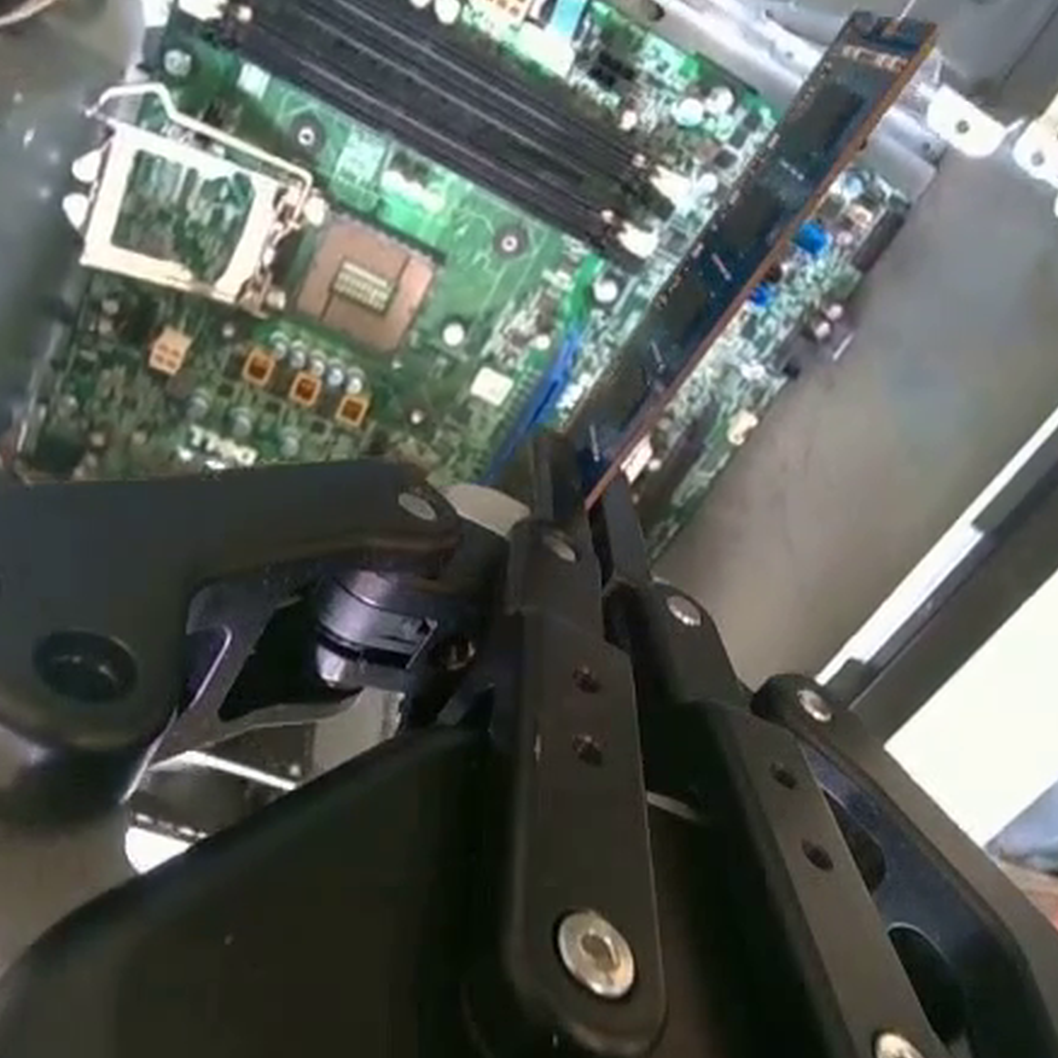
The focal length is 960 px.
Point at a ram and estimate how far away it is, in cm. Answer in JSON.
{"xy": [752, 245], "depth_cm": 13.2}
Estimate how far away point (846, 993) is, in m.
0.07
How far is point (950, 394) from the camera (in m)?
0.28
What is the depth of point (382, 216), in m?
0.33
